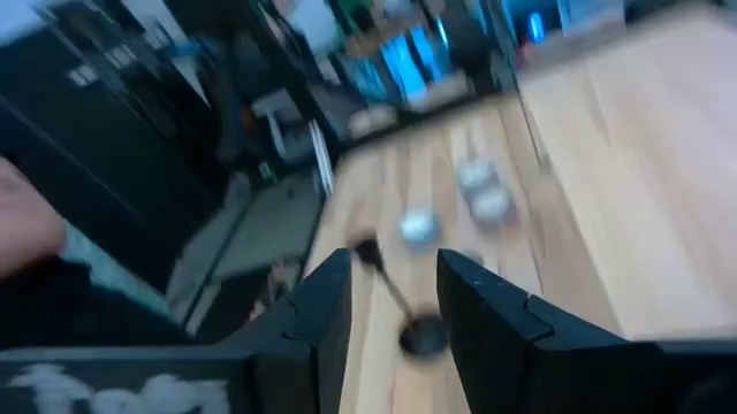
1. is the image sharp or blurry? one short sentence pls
It's quite blurry across the scene, while the gripper jaws are clearer.
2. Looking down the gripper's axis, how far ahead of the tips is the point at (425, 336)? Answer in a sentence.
Ignoring sideways offset, the point at (425, 336) is ahead of the fingertips along the gripper's pointing direction by 0.262 meters.
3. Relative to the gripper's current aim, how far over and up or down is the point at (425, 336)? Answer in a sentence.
In the plane perpendicular to the gripper's axis, the tool must move to align with the point at (425, 336) by 0.058 meters right and 0.241 meters down.
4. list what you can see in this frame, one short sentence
Black gripper jaws, a black item with a thin shaft and rounded ends, a few small whitish round-looking items, a light tabletop, and blurred clutter behind.
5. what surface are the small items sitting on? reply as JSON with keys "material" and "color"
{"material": "wood or wood-look", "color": "light tan"}
